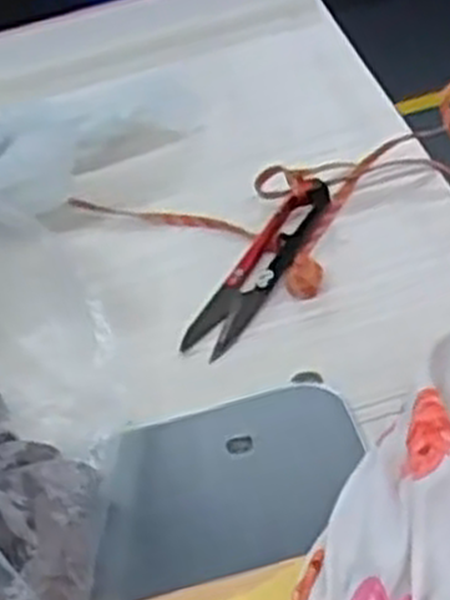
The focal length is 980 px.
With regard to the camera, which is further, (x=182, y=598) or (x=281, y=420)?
(x=281, y=420)

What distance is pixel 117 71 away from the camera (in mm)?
607

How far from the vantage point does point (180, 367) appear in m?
0.372

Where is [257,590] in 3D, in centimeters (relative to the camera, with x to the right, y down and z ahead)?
(0.9, 8.4, 27.9)

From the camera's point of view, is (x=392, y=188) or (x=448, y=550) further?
(x=392, y=188)

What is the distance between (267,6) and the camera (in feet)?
2.012

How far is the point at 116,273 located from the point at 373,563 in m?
0.250

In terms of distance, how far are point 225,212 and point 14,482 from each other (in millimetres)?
187

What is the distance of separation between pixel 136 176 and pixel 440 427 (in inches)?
12.04

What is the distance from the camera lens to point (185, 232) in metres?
0.452

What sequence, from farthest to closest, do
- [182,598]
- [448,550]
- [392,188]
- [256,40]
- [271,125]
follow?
[256,40] > [271,125] > [392,188] > [182,598] > [448,550]

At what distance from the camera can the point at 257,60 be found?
1.855 feet

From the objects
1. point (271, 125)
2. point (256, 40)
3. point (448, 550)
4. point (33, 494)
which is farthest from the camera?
point (256, 40)

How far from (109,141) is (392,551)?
0.351 m

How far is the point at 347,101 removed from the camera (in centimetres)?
51.0

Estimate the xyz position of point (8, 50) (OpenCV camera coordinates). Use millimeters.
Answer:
(-127, -146, 608)

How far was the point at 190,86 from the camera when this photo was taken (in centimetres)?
55.5

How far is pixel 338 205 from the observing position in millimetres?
436

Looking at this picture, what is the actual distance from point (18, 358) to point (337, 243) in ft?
0.455

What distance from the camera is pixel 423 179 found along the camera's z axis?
0.442m

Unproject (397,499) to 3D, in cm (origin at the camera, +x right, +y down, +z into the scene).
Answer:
(3.9, 4.5, 21.5)

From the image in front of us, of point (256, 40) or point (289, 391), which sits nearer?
point (289, 391)

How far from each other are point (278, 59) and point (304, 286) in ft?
0.696
